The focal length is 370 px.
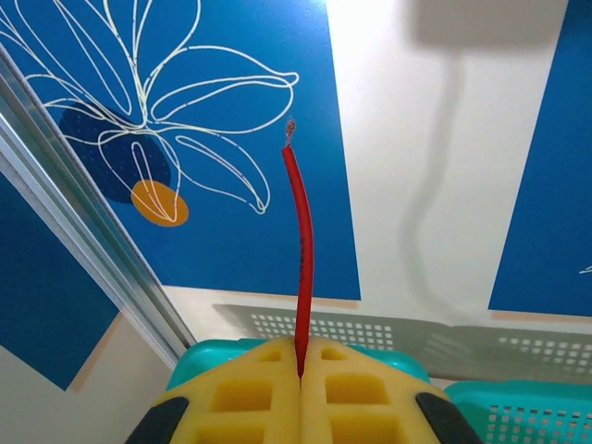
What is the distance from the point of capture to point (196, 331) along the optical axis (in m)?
0.529

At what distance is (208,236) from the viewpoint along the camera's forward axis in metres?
0.374

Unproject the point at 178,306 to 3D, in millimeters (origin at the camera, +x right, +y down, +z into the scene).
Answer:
(-160, 115, 490)

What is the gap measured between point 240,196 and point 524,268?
253 mm

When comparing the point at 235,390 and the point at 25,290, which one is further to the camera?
the point at 25,290

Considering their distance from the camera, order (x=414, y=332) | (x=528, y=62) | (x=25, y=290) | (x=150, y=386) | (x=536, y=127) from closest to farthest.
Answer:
1. (x=528, y=62)
2. (x=536, y=127)
3. (x=25, y=290)
4. (x=414, y=332)
5. (x=150, y=386)

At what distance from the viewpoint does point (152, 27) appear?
24.0cm

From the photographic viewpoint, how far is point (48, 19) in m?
0.253

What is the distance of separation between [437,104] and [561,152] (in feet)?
0.285

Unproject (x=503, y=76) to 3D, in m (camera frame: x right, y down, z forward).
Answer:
(0.122, -0.085, 0.212)

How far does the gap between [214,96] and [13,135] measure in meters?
0.173

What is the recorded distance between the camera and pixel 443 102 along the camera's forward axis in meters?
0.230

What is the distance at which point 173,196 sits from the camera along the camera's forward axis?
346 millimetres

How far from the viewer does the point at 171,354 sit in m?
0.525

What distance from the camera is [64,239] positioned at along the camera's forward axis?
14.29 inches

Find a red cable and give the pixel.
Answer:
(303,259)

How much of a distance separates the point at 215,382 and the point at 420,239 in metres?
0.272

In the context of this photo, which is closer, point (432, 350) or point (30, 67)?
point (30, 67)
